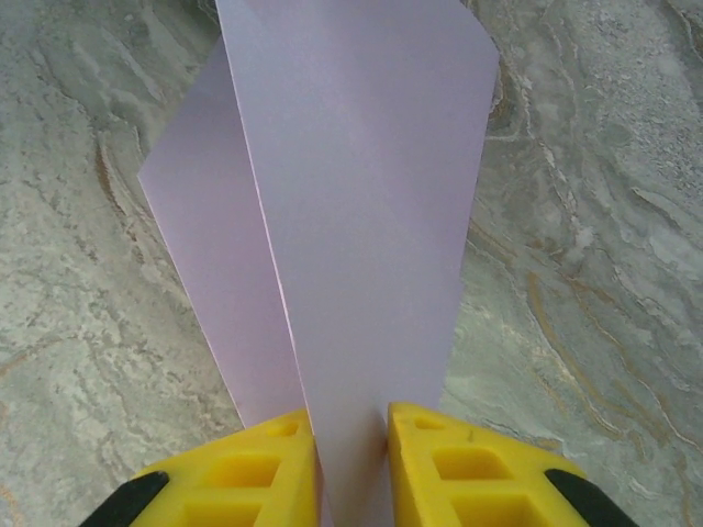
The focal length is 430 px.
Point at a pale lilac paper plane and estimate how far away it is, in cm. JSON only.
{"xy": [365, 93], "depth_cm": 14.9}
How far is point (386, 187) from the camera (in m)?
0.14
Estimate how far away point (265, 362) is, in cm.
11.2
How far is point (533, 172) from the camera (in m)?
0.15
